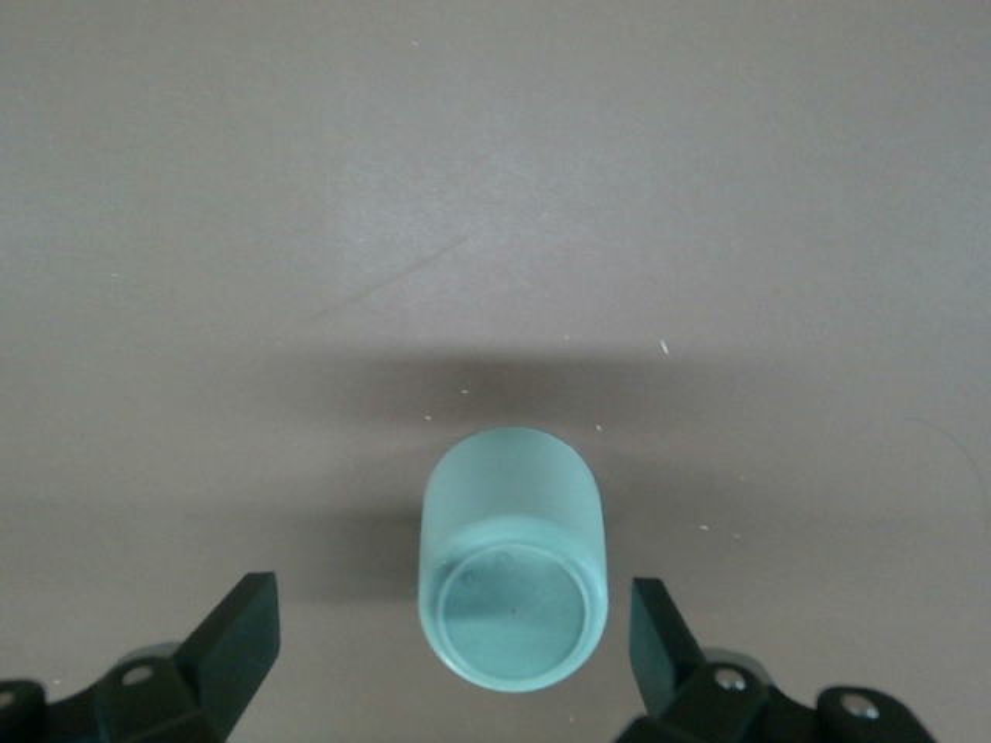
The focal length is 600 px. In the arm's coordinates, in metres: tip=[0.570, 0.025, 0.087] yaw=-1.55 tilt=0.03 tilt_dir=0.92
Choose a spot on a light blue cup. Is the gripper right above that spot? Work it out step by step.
Light blue cup: pixel (514, 599)
Spot straight below the gripper: (461, 583)
Error right in the image ~ 0.016 m
Error up in the image ~ -0.005 m
Image right, in the arm's axes = (cos(yaw), sin(yaw)) = (cos(-1.55), sin(-1.55)) = (0.021, -1.000)
Image up, in the arm's axes = (-sin(yaw), cos(yaw)) = (1.000, 0.021)
Move = error right * image right + error up * image up = 0.016 * (0.021, -1.000) + (-0.005) * (1.000, 0.021) = (-0.005, -0.016) m
New position = tip + move = (0.570, 0.025) + (-0.005, -0.016) = (0.565, 0.009) m
Distance to move = sqrt((-0.005)**2 + (-0.016)**2) = 0.017 m
Lined up (within 0.02 m)? 0.017 < 0.02, so yes
